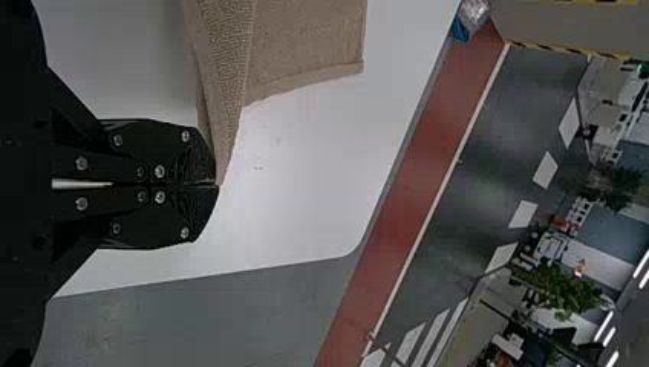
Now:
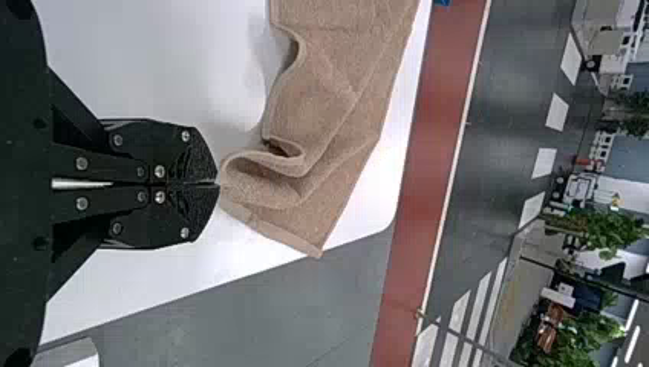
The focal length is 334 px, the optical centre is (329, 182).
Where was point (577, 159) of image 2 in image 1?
[554, 219]
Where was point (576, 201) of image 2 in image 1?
[544, 258]
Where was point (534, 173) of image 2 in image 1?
[512, 223]
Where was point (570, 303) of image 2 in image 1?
[517, 355]
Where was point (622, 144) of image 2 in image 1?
[598, 214]
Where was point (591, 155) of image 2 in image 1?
[568, 217]
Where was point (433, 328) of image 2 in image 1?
[381, 353]
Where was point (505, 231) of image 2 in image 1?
[472, 273]
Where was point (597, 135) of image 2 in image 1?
[578, 200]
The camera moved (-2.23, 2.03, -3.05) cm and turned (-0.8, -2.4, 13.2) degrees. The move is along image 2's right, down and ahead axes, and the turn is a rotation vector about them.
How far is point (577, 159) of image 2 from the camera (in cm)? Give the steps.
In image 1: (554, 219)
Lens distortion: small
With the camera's turn undone = (554, 219) rotated by (0.8, 2.4, -13.2) degrees = (577, 160)
Parallax in y = 160 − 159 = 1 px, too small to triangulate
Depth by eye ≈ 1061.9 cm
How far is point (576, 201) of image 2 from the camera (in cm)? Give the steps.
In image 1: (544, 258)
Lens distortion: small
With the camera's turn undone = (544, 258) rotated by (0.8, 2.4, -13.2) degrees = (575, 201)
Parallax in x = 575 − 576 = -1 px, too small to triangulate
Depth by eye ≈ 801.8 cm
